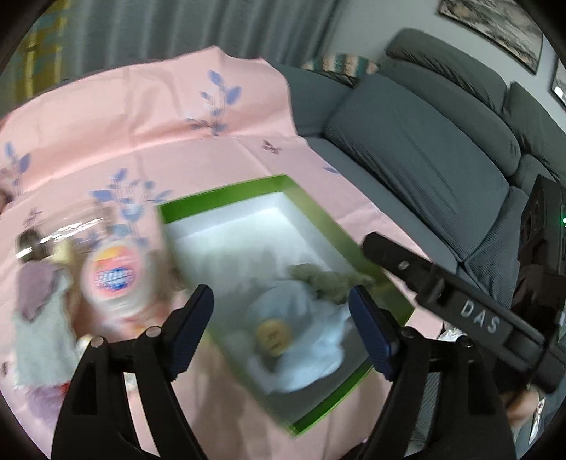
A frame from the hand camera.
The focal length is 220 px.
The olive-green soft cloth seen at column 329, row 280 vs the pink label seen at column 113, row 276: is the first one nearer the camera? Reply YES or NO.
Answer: NO
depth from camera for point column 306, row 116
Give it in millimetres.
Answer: The camera is 683 millimeters from point column 306, row 116.
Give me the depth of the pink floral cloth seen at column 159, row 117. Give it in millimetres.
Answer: I'd say 402 millimeters.
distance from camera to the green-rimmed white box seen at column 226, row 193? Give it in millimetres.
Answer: Depth: 278 millimeters.
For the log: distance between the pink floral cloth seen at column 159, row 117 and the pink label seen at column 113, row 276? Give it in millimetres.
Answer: They're about 447 millimeters apart.
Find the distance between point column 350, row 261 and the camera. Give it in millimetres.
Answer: 279 millimeters.
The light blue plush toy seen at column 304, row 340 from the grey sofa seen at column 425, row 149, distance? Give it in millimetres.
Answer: 646 millimeters
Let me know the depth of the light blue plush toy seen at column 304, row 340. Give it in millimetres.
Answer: 163 millimeters, roughly.
